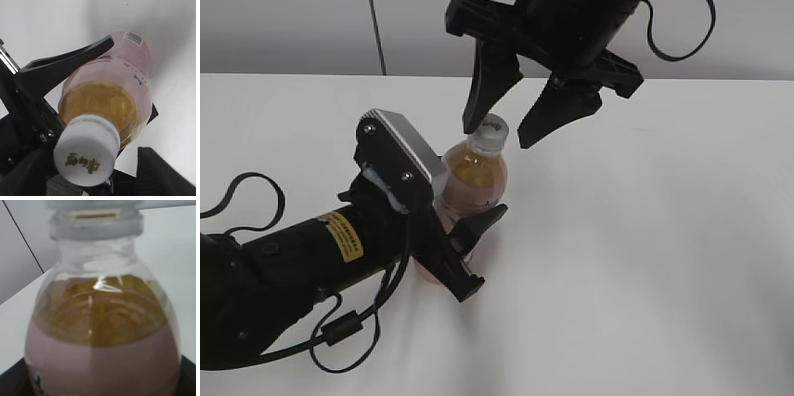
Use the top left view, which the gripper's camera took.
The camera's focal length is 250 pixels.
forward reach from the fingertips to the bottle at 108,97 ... 2.2 centimeters.
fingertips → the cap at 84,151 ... 1.9 centimeters.
